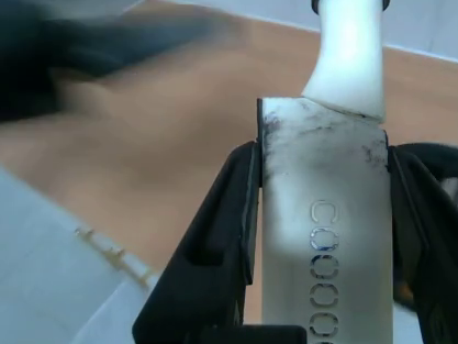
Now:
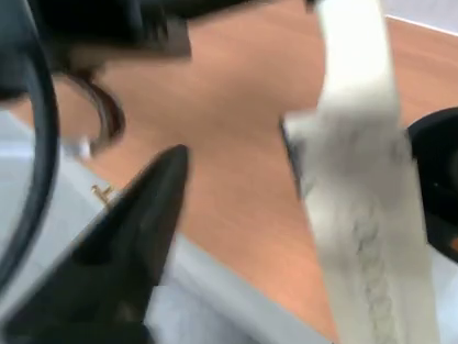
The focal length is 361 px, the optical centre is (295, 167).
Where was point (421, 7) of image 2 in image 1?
[386, 29]
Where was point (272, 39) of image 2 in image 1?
[246, 68]
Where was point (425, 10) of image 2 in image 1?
[390, 32]
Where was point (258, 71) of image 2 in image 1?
[233, 103]
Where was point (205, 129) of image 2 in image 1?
[182, 165]
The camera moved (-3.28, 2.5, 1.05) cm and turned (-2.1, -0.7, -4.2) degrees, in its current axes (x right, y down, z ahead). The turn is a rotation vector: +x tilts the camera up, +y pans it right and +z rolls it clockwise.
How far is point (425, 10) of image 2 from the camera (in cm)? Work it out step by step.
Same point in image 1: (390, 32)
Lens distortion: small
With the camera's turn undone = (390, 32) rotated by (2.1, 0.7, 4.2) degrees = (406, 24)
Parallax in x = 406 - 425 = -19 px
Pixels from centre = 406 - 295 = 111 px
Depth = (focal length · move right - pixels from centre · move ahead) / parallax = (361 · (-3.28) - 111 · 1.05) / (-19) = (-1184.08 - 116.55) / (-19) = -1300.63 / (-19) = 68.5 cm
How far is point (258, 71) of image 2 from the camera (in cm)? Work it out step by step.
Same point in image 1: (233, 103)
Lens distortion: small
With the camera's turn undone = (233, 103) rotated by (2.1, 0.7, 4.2) degrees = (242, 85)
Parallax in x = 242 - 258 = -16 px
Pixels from centre = 242 - 295 = -53 px
Depth = (focal length · move right - pixels from centre · move ahead) / parallax = (361 · (-3.28) - (-53) · 1.05) / (-16) = (-1184.08 - (-55.65)) / (-16) = -1128.43 / (-16) = 70.5 cm
